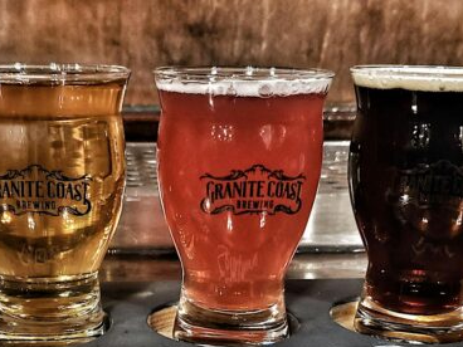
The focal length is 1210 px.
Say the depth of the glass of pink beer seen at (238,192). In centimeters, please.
44.6 cm
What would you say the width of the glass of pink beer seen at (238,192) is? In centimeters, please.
5.7 cm
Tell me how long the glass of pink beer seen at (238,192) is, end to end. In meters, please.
0.103 m
